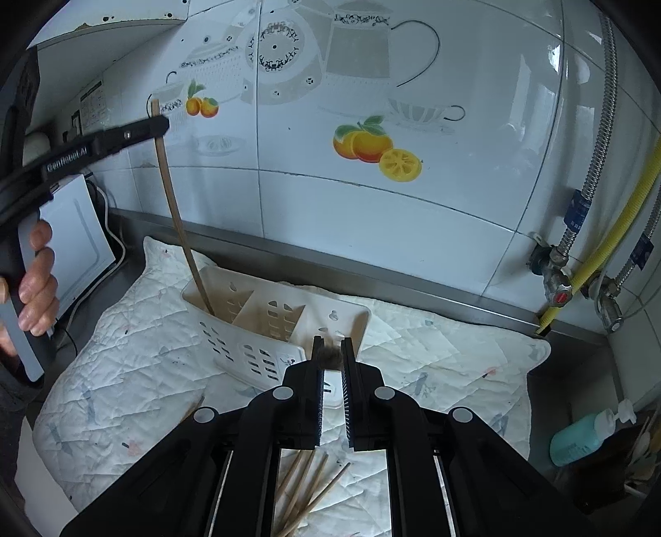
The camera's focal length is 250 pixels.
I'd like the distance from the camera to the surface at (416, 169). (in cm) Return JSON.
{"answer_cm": 24.4}
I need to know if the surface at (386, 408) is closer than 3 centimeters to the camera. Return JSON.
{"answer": false}
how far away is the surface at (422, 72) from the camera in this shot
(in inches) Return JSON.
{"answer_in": 6.8}
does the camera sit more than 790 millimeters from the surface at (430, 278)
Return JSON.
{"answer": false}
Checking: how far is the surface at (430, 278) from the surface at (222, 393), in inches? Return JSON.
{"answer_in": 12.8}
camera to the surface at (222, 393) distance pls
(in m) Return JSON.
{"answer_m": 0.301}
